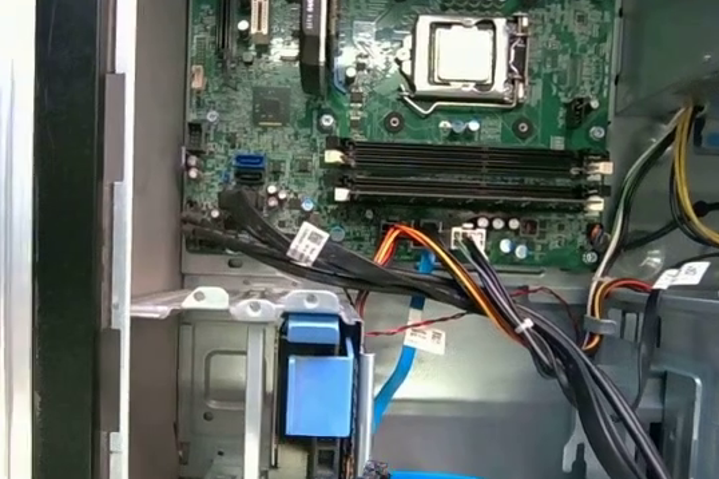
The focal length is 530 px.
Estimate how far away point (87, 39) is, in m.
0.15
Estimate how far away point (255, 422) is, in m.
0.17
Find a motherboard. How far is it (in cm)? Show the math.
Pixel: (366, 95)
Edge pixels: (189, 106), (607, 116)
Apparent size = √((607 - 189)² + (116 - 106)²) = 418 px
Physical size ≈ 24.2 cm
Distance = focal length × physical size / apparent size = 530 × 24.2 / 418 = 30.7 cm
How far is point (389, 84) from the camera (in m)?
0.30
